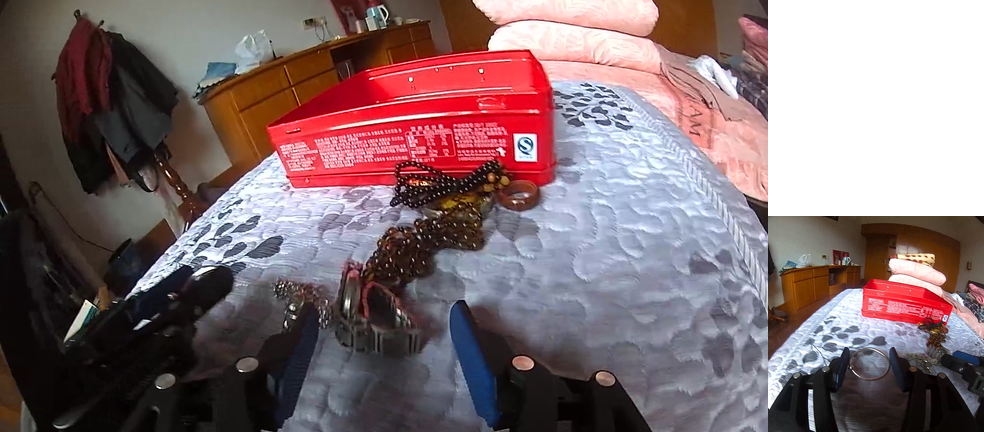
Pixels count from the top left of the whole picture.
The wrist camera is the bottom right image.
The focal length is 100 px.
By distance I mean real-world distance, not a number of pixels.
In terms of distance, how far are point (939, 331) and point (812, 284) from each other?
1.710 meters

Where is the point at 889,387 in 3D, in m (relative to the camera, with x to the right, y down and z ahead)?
(0.017, 0.072, 0.100)

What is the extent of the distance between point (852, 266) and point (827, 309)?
8.205ft

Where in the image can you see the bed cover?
(819, 332)

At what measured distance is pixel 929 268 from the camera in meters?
0.865

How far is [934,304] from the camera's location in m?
0.214

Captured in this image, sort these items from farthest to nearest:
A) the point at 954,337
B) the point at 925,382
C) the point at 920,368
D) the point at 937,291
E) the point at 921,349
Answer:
the point at 937,291, the point at 954,337, the point at 921,349, the point at 920,368, the point at 925,382

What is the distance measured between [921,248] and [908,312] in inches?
142.77

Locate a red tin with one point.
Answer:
(904, 304)

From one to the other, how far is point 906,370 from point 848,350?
2.82 inches

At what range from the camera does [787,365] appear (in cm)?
9.2

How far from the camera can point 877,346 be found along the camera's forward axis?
15.9 cm

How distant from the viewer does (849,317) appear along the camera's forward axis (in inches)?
9.13

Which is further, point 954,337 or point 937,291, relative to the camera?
point 937,291

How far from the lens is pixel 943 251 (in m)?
2.215

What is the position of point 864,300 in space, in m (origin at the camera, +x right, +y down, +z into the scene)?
(-0.026, -0.053, 0.225)

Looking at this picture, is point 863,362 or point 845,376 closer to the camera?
point 845,376

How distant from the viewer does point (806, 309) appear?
1.326m

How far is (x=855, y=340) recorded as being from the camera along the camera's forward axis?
165 mm
